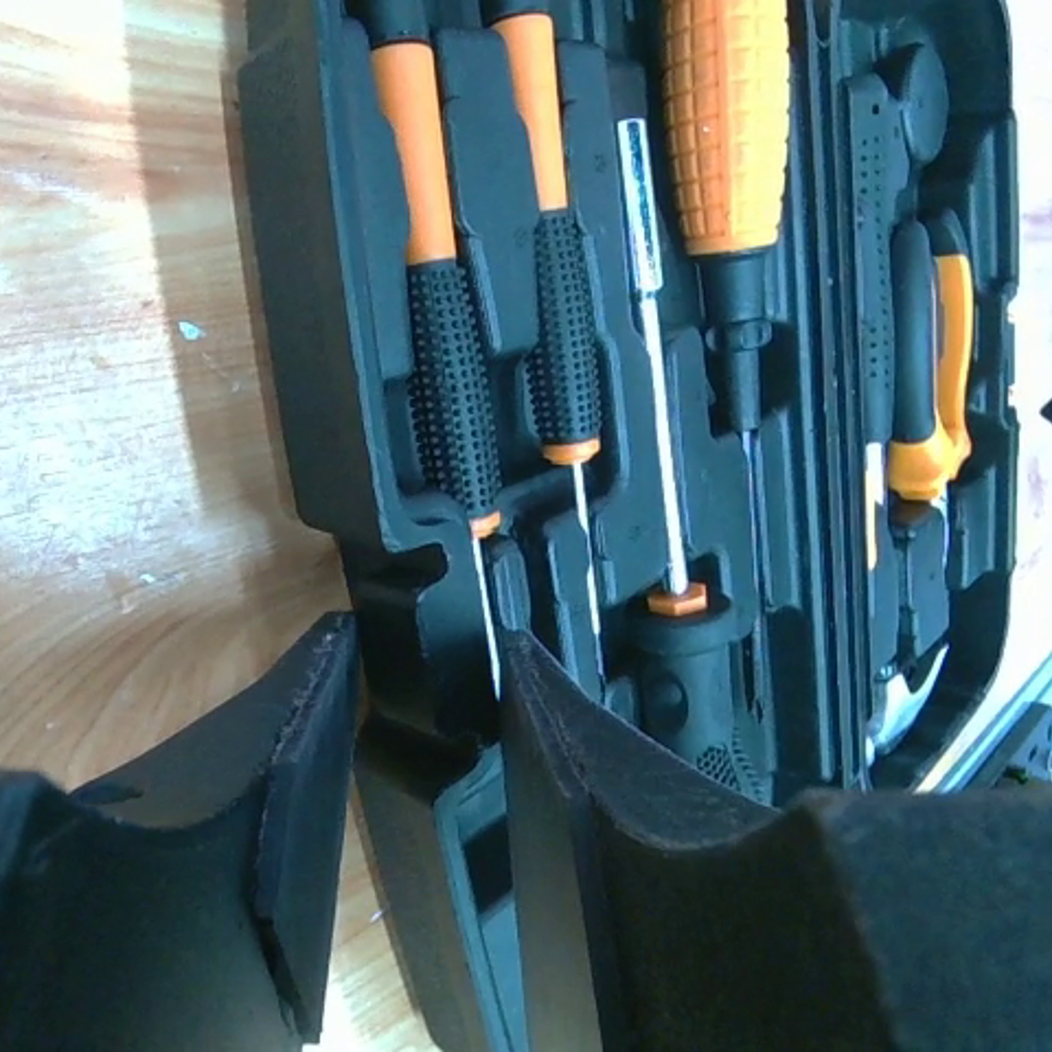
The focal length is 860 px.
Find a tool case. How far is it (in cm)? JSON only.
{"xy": [862, 601], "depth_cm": 23.9}
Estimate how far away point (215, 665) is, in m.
0.14
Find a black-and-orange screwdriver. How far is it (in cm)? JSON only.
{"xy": [452, 404], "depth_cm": 13.9}
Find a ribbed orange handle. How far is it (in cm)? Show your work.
Pixel: (726, 44)
Edge pixels: (667, 128), (787, 128)
Apparent size = 787 - 667 = 120 px
Physical size ~ 2.6 cm
Distance = focal length * physical size / apparent size = 860 * 2.6 / 120 = 18.6 cm
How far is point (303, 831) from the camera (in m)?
0.08
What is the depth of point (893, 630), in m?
0.27
